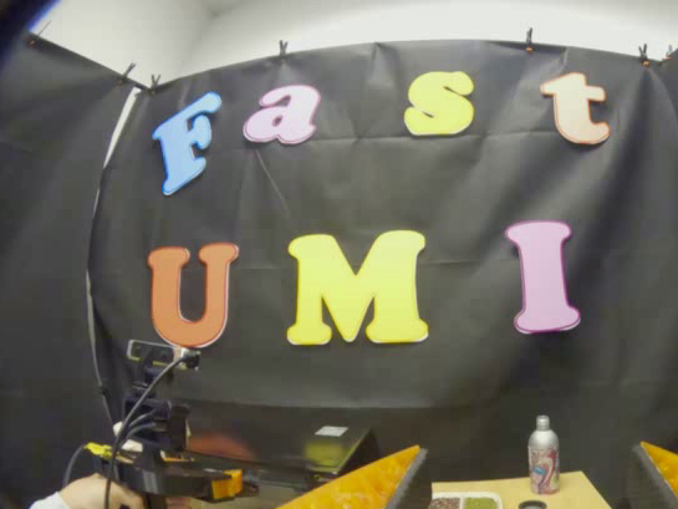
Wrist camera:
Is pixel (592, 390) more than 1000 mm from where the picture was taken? no
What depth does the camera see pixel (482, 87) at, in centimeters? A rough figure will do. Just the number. 103
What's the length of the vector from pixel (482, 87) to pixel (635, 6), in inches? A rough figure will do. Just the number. 47
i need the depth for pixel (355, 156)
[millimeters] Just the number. 1062
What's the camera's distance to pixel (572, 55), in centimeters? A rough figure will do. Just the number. 99
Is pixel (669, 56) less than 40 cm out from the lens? no
